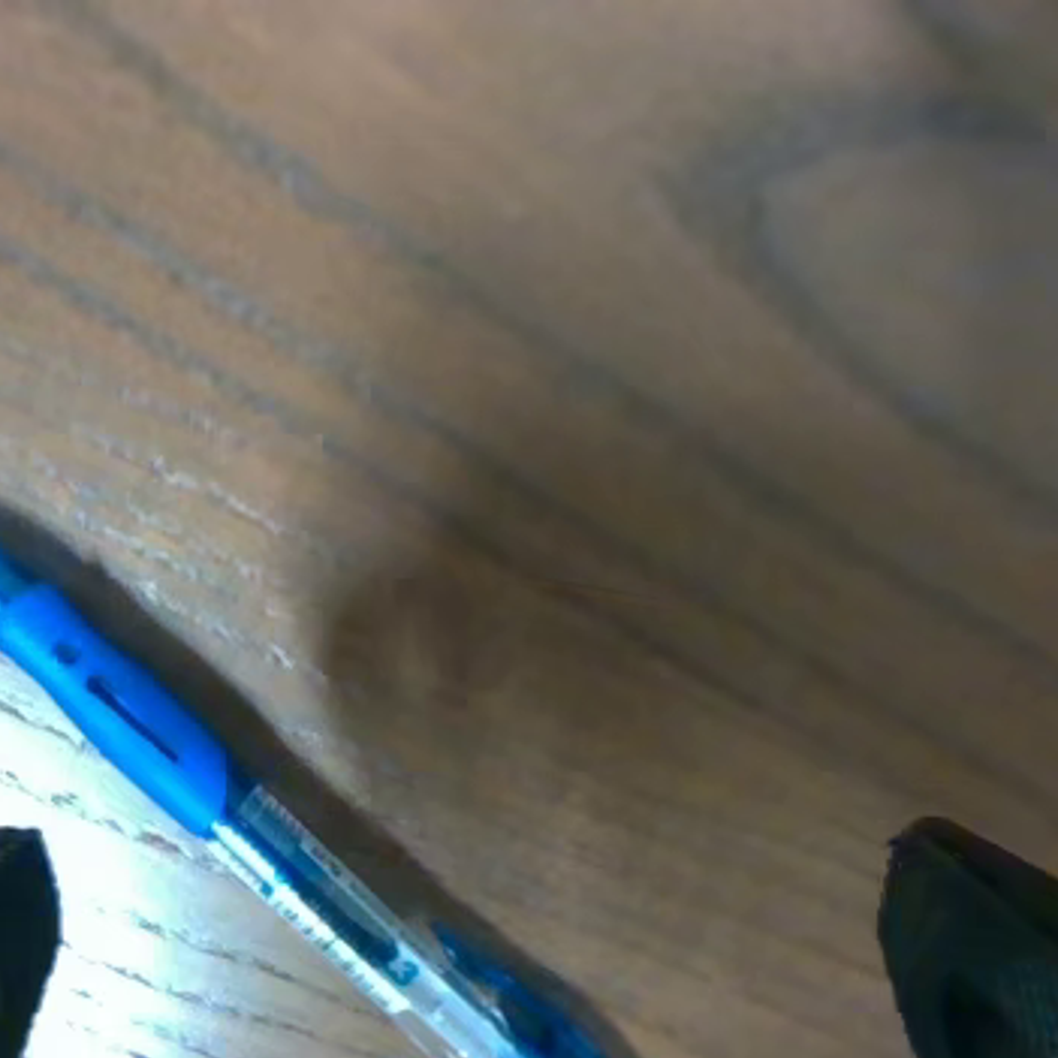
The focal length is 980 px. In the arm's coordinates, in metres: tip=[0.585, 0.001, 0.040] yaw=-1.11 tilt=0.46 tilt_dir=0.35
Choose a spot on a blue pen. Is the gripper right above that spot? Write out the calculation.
Blue pen: at (489, 1029)
Where the gripper would land: (441, 787)
Error right in the image ≈ 0.006 m
Error up in the image ≈ -0.032 m
Image right, in the arm's axes = (cos(yaw), sin(yaw)) = (cos(-1.11), sin(-1.11)) = (0.445, -0.896)
Image up, in the arm's axes = (-sin(yaw), cos(yaw)) = (0.896, 0.445)
Move = error right × image right + error up × image up = 0.006 × (0.445, -0.896) + (-0.032) × (0.896, 0.445) = (-0.026, -0.020) m
Target = tip + move = (0.585, 0.001) + (-0.026, -0.020) = (0.559, -0.019) m
Distance to move = √((-0.026)² + (-0.020)²) = 0.033 m
Lined up (within 0.02 m)? 0.033 ≥ 0.02, so no
